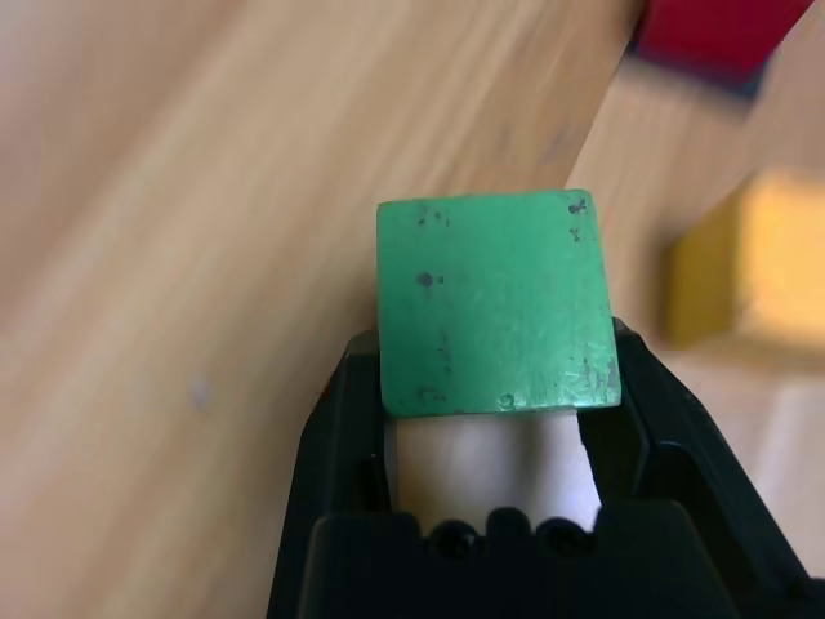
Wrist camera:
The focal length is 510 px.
1. Ignoring the half of the frame that the yellow block at (745, 283) is missing from, which half remains to look at, right or left?
Right
2. Suppose someone pokes the yellow block at (745, 283) so it slides right in the picture; does it go away from the centre or toward the centre of the frame?
Away from the centre
